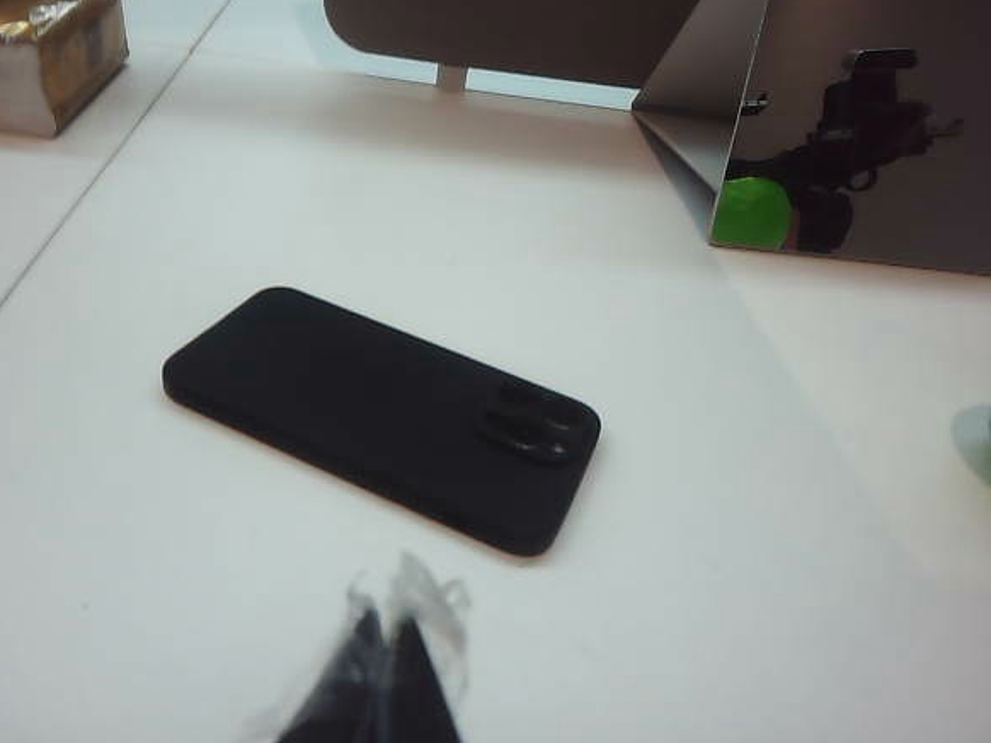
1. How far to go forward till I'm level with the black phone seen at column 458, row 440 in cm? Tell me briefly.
Around 16.8 cm forward.
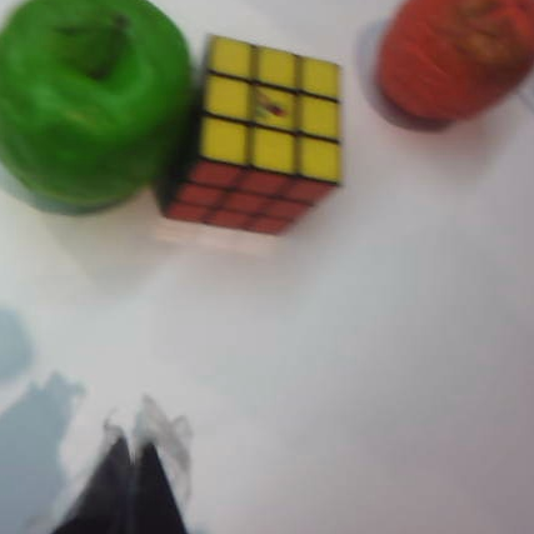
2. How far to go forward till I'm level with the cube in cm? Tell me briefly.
Around 12.9 cm forward.
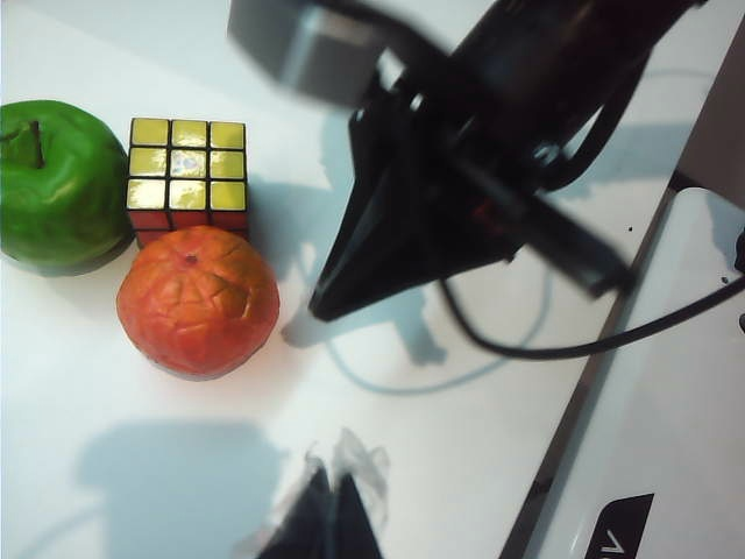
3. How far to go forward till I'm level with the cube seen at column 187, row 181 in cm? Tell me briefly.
Around 19.2 cm forward.
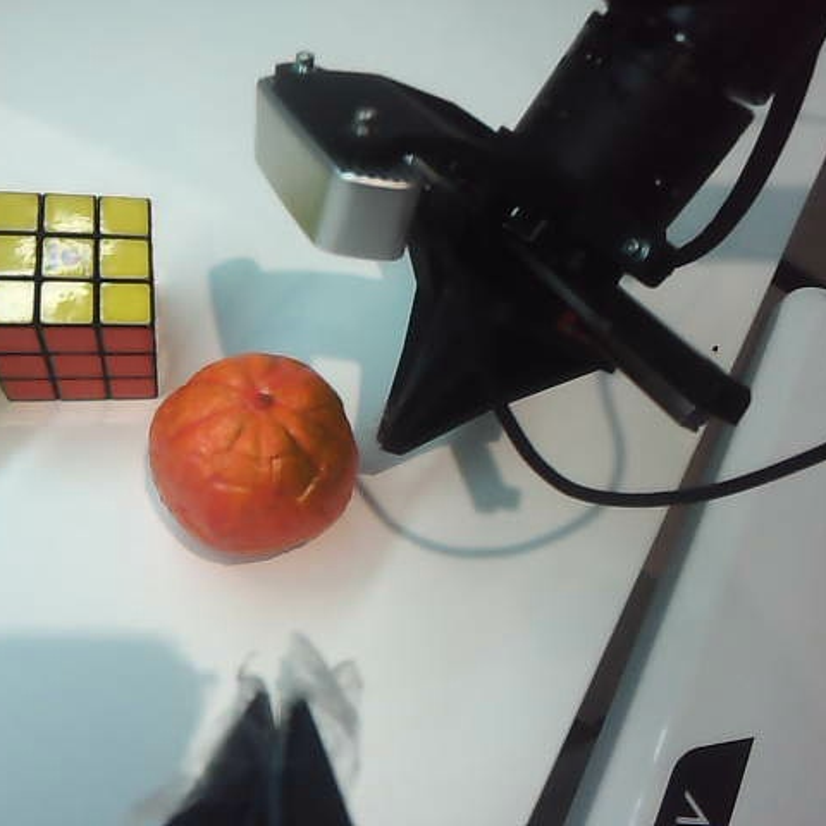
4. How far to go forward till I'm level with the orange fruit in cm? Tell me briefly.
Around 14.8 cm forward.
